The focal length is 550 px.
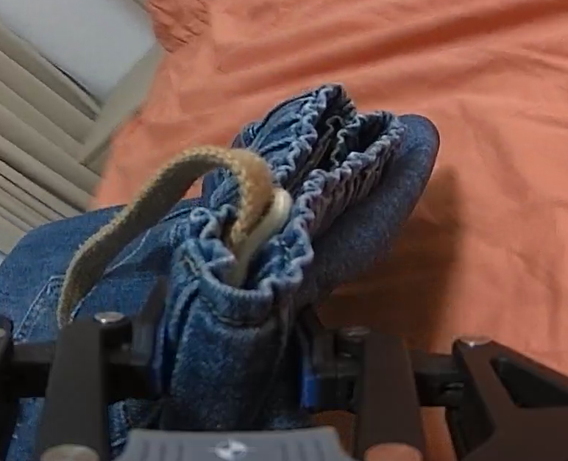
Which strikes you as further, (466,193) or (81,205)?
(81,205)

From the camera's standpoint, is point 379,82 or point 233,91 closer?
point 379,82

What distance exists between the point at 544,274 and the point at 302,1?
0.45m

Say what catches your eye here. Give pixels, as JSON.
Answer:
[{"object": "tan drawstring", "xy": [129, 219]}, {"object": "gathered waistband", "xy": [313, 160]}]

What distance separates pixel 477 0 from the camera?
13.17 inches

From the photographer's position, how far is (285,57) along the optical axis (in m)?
0.50

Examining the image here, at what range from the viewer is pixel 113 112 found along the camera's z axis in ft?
4.75

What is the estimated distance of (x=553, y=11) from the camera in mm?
290

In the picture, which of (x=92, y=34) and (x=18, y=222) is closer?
(x=18, y=222)

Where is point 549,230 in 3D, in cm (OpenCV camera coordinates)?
(12.3, 0.3, 23.4)

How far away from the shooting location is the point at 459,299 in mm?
256

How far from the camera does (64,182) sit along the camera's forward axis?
4.532ft

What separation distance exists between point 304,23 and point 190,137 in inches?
6.59

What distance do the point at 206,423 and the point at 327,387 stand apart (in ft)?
0.10

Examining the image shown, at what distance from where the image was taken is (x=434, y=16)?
35.8 cm

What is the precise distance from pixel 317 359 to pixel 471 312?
0.562 ft

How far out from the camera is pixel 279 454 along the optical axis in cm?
6.0

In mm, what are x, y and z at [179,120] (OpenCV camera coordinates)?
(-122, -129, 628)
